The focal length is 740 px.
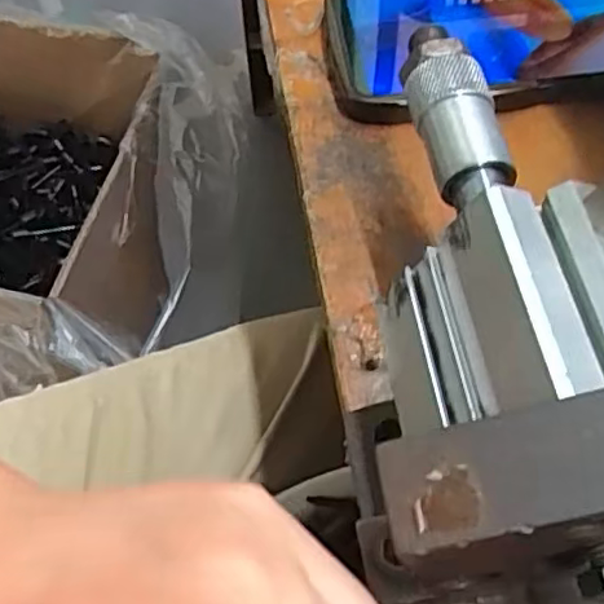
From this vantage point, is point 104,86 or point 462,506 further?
point 104,86

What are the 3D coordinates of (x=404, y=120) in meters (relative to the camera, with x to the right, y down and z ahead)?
(0.041, -0.073, 0.294)

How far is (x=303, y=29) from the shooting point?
32.7 centimetres

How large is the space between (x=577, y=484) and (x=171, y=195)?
508mm

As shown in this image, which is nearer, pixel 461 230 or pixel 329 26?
pixel 461 230

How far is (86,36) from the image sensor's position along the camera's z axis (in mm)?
716

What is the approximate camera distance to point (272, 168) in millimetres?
1297

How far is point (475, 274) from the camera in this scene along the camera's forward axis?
0.165 meters

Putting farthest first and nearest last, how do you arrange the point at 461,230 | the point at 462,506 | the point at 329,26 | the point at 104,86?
the point at 104,86, the point at 329,26, the point at 461,230, the point at 462,506

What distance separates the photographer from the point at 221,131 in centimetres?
64.0

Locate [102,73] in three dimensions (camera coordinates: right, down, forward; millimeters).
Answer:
(-208, -239, 756)

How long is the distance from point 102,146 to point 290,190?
1.722 feet

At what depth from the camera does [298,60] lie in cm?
31.8

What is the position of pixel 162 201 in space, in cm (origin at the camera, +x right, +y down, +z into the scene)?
(-11.4, -8.3, 60.3)

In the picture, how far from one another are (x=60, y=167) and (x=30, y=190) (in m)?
0.040

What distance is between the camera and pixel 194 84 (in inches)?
25.67

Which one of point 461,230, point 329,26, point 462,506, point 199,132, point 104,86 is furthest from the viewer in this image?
point 104,86

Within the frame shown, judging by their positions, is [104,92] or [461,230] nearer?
[461,230]

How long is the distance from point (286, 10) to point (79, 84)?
1.695ft

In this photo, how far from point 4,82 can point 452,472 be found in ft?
2.647

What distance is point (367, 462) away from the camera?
0.219 m

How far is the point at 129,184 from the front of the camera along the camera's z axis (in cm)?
63.8

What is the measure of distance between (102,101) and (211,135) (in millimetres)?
236
